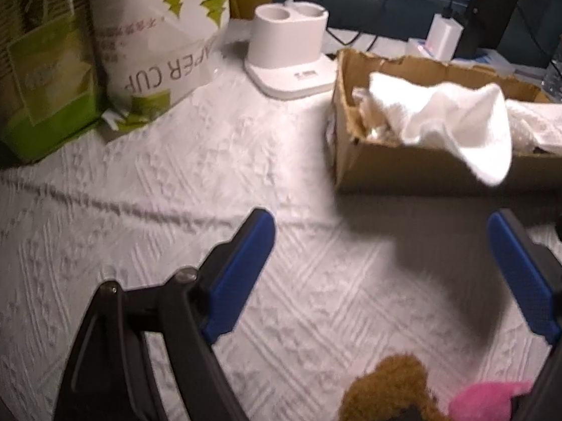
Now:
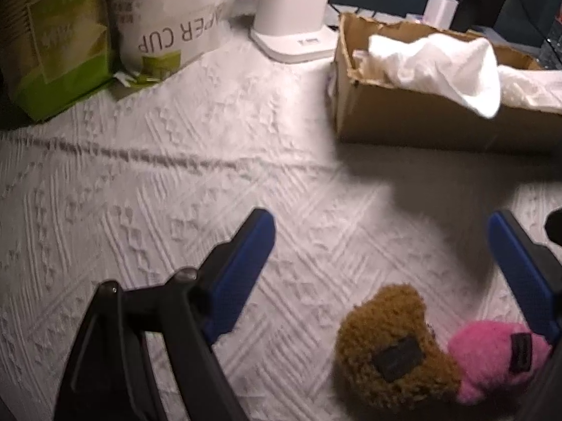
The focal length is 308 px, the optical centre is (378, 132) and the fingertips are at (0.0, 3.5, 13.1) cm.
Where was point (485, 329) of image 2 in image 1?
[485, 392]
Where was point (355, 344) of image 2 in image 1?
[358, 415]
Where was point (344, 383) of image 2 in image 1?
out of view
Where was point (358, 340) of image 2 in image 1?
[361, 413]
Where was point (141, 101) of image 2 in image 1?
[130, 145]
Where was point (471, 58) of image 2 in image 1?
[479, 103]
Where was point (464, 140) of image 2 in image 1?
[470, 187]
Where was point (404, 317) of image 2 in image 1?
[406, 390]
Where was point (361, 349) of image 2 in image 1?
[365, 420]
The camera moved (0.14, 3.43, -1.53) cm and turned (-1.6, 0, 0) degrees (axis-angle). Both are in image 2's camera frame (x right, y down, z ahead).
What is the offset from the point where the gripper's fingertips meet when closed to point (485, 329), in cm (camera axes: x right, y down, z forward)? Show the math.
In image 1: (485, 392)
Lens distortion: too large to triangulate
Depth ≈ 13.8 cm
Right of the camera ≈ 5.9 cm
Down from the camera ≈ 11.0 cm
Offset = (right, down, depth) - fingertips = (5.9, 11.0, 13.8) - (0.0, 3.5, 13.1) = (5.9, 7.5, 0.7) cm
Would the fingertips close on that exact spot? no
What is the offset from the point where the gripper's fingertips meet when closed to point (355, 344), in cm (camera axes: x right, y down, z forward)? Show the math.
In image 1: (358, 415)
Lens distortion: too large to triangulate
Depth ≈ 11.9 cm
Right of the camera ≈ -1.1 cm
Down from the camera ≈ 10.0 cm
Offset = (right, down, depth) - fingertips = (-1.1, 10.0, 11.9) - (0.0, 3.5, 13.1) = (-1.1, 6.5, -1.2) cm
Would the fingertips close on that exact spot? no
